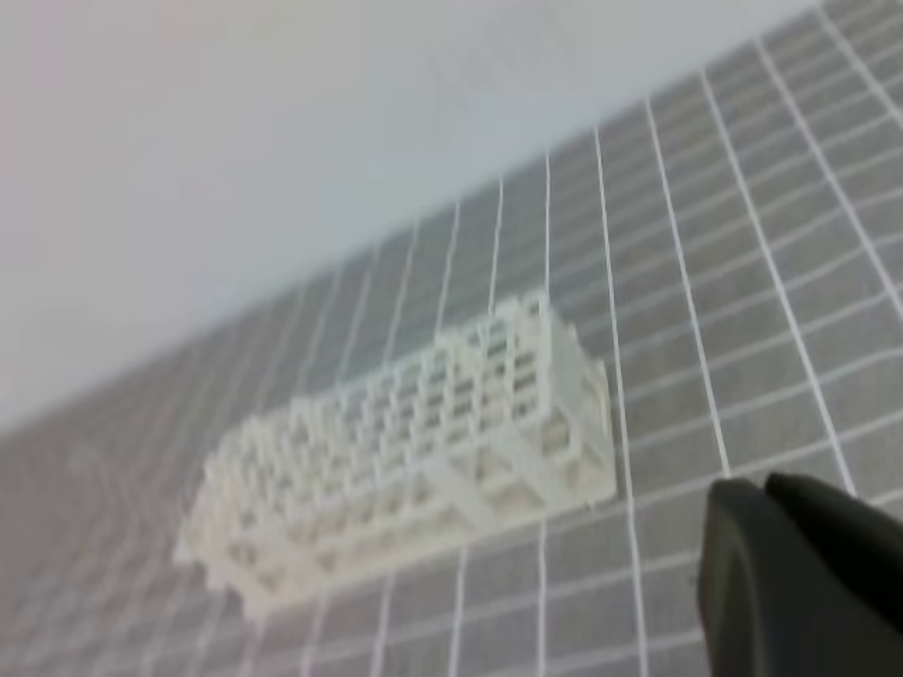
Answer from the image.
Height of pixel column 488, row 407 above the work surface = 2.4 inches
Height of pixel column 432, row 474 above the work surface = 2.3 inches
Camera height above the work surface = 11.7 inches
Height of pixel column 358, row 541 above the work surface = 1.1 inches
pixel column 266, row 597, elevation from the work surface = 0.6 inches
